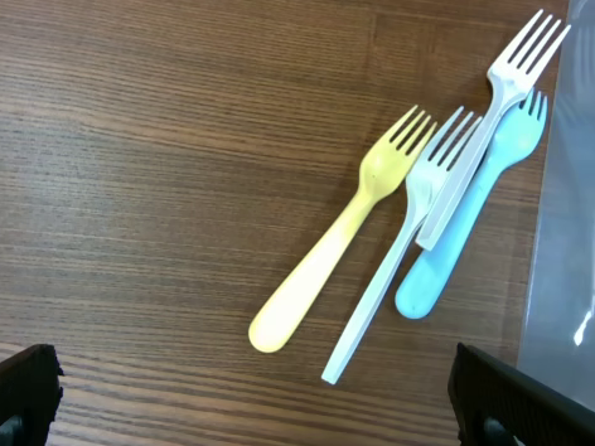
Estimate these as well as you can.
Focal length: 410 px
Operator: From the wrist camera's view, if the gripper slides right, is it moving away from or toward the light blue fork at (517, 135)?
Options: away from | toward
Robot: toward
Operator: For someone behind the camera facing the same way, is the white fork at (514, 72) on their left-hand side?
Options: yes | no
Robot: no
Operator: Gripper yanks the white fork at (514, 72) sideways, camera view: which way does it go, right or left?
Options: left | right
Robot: left
